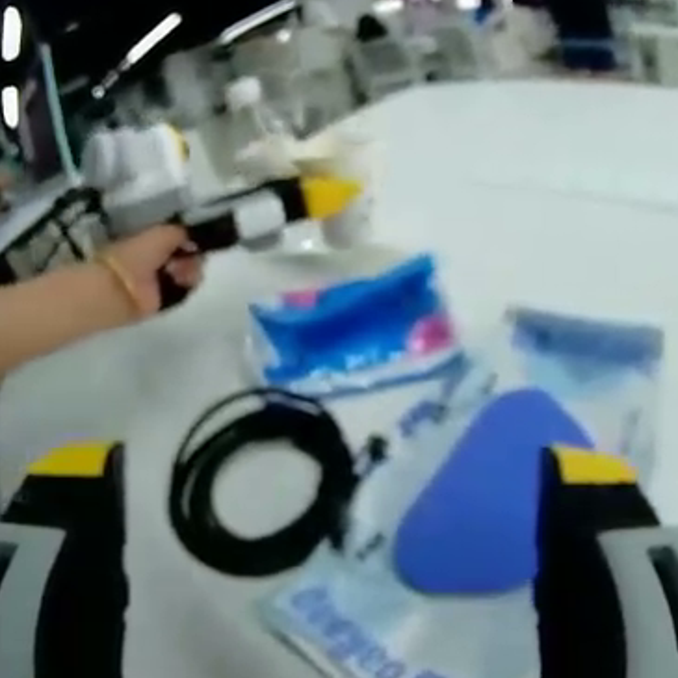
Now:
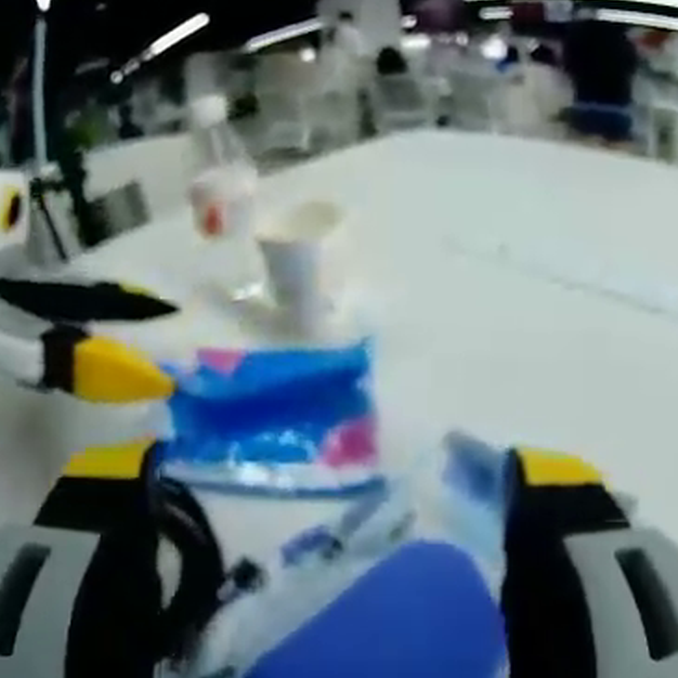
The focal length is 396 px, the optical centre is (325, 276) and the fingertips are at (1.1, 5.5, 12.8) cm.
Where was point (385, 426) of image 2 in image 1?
[455, 314]
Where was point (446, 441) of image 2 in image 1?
[508, 314]
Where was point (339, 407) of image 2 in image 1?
[413, 308]
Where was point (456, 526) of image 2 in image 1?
[532, 374]
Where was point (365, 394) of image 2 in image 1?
[434, 292]
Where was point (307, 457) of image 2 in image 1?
[395, 353]
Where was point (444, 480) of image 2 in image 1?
[513, 344]
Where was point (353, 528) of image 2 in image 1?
[452, 393]
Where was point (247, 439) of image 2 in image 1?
[340, 350]
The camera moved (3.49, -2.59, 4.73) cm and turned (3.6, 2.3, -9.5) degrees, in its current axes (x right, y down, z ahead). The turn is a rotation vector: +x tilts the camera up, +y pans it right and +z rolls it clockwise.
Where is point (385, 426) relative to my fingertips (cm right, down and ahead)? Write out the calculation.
Same point in image 1: (455, 314)
Lens distortion: too large to triangulate
Depth by eye ≈ 20.4 cm
Right of the camera ≈ 3.2 cm
Down from the camera ≈ 8.2 cm
From the fingertips = (right, down, depth) − fingertips = (3.2, 8.2, 20.4) − (1.1, 5.5, 12.8) = (2.1, 2.7, 7.6) cm
Between the fingers? no
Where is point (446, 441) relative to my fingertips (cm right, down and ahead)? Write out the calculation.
Same point in image 1: (508, 314)
Lens distortion: too large to triangulate
Depth by eye ≈ 17.9 cm
Right of the camera ≈ 6.0 cm
Down from the camera ≈ 8.2 cm
From the fingertips = (right, down, depth) − fingertips = (6.0, 8.2, 17.9) − (1.1, 5.5, 12.8) = (4.9, 2.7, 5.1) cm
Between the fingers? no
